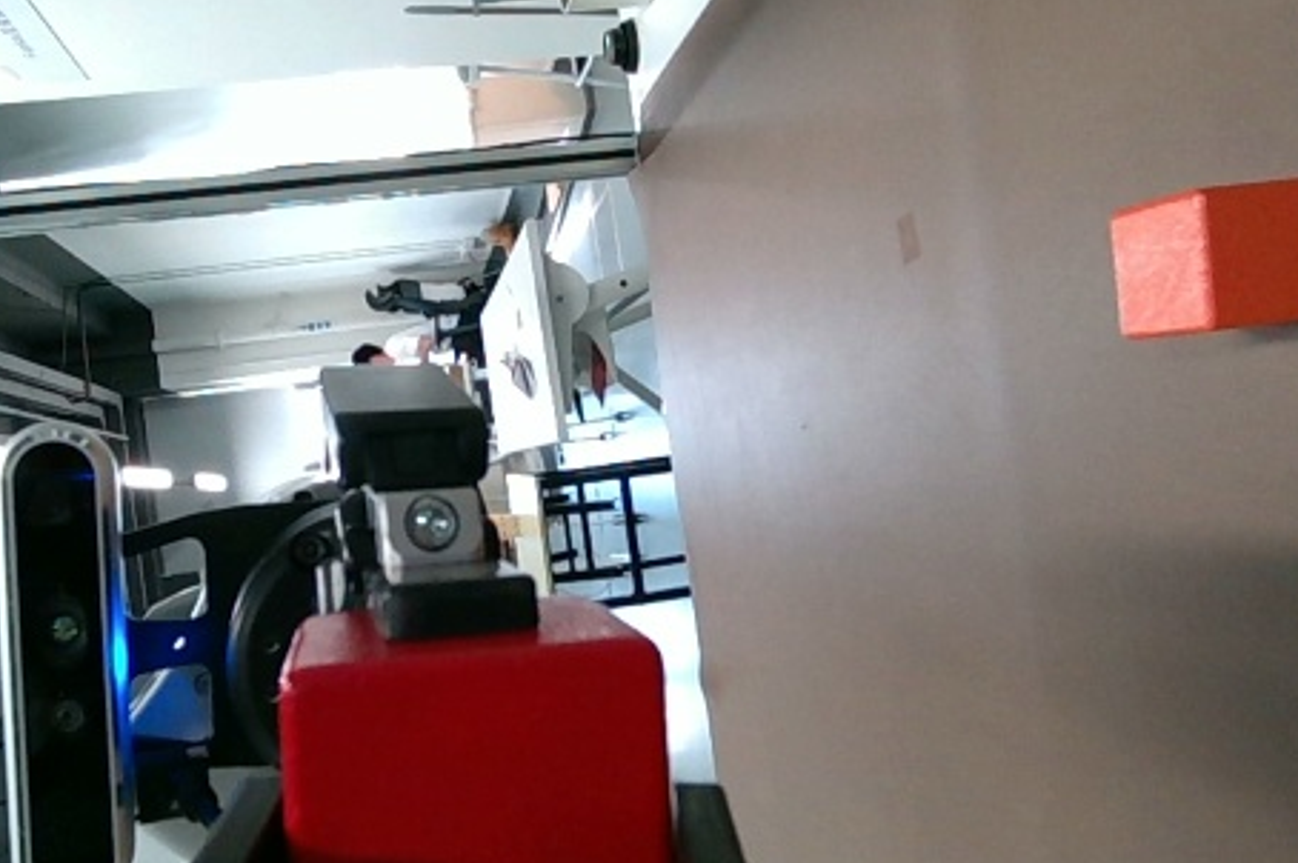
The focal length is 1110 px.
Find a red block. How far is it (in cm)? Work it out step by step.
Position in the image: (1216, 255)
Edge pixels: (1215, 190), (1229, 326)
Apparent size = √((1229 - 1215)² + (326 - 190)²) = 137 px
Physical size ≈ 4.8 cm
Depth = focal length × physical size / apparent size = 1110 × 4.8 / 137 = 38.9 cm
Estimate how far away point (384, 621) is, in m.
0.157
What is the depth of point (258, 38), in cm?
321.4
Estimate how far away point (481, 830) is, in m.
0.142
